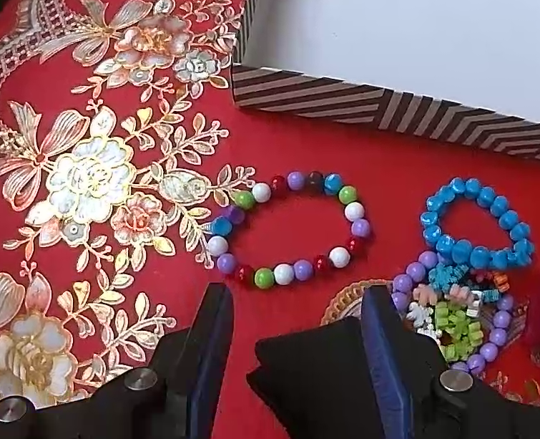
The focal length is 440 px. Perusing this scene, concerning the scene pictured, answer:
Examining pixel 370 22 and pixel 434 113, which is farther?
pixel 370 22

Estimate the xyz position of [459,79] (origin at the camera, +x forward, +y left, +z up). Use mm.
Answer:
(259, -123, 90)

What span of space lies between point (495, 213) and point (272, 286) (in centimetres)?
12.8

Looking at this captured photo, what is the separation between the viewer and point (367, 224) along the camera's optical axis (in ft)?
0.70

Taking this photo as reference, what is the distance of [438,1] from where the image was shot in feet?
0.94

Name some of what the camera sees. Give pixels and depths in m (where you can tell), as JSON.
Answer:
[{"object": "shallow striped box", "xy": [445, 127], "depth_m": 0.223}, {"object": "multicoloured bead bracelet", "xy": [289, 239]}, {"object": "small mixed bead bracelet", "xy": [450, 321]}, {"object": "blue bead bracelet", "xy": [475, 228]}]

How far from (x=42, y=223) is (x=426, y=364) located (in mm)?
208

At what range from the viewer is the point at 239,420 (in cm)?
18.5

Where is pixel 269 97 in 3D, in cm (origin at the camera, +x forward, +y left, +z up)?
(23.0, 0.1, 6.5)

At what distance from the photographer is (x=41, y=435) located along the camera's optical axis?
0.231 feet

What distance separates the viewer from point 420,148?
9.36 inches

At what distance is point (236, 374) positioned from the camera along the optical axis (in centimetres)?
19.3

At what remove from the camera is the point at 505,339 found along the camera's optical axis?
0.627 feet

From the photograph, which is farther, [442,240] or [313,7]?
[313,7]

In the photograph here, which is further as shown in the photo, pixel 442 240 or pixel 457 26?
pixel 457 26

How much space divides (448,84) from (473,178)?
7.3cm

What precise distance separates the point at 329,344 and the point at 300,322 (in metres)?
0.03

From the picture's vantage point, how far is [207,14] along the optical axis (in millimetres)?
278
